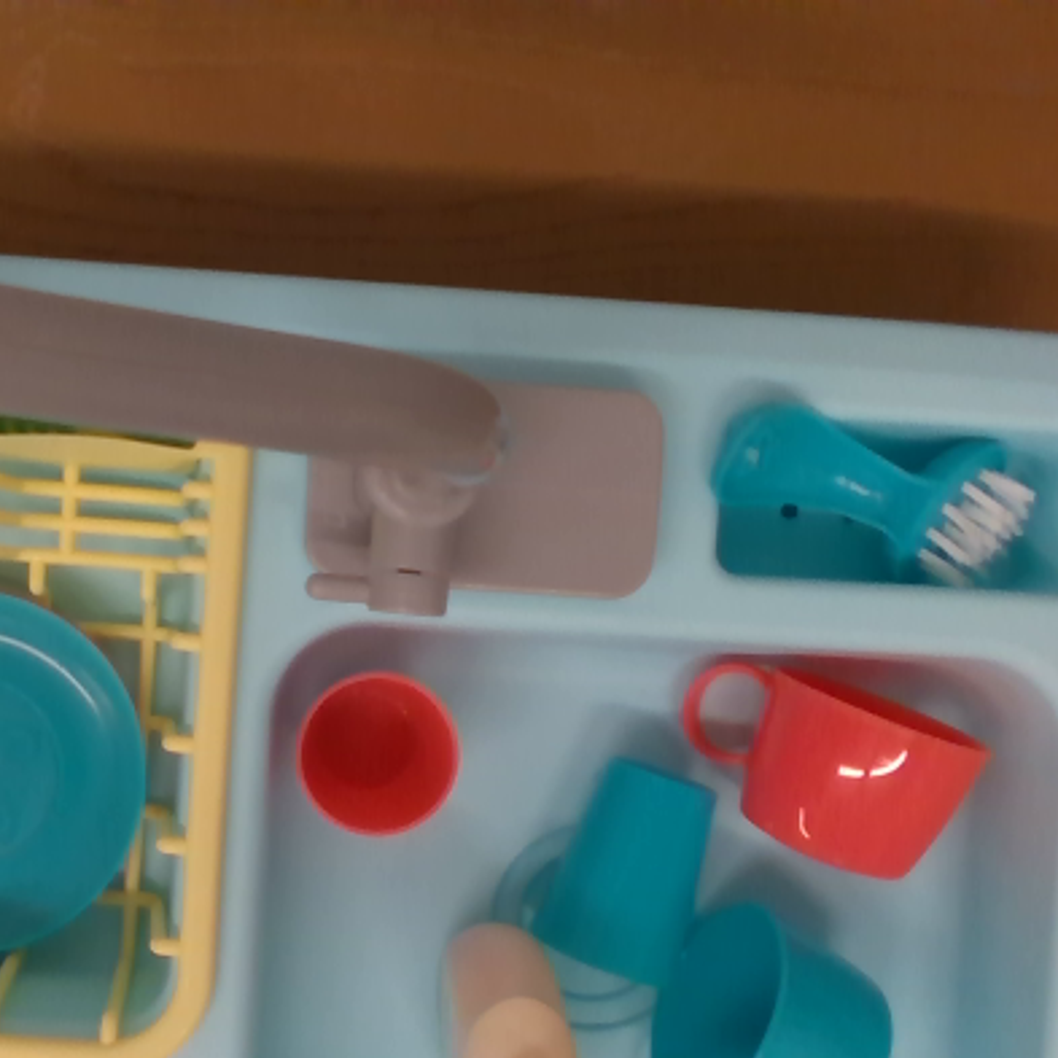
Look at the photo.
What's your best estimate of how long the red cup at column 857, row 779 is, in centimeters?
Approximately 7.3 cm.
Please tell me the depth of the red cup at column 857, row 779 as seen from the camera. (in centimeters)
Estimated at 41.9 cm.
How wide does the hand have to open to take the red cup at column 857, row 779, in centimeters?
About 4.4 cm across.
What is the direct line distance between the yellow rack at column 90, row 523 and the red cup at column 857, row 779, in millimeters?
Straight line: 208 mm.
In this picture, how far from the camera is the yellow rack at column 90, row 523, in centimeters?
43.1 cm.
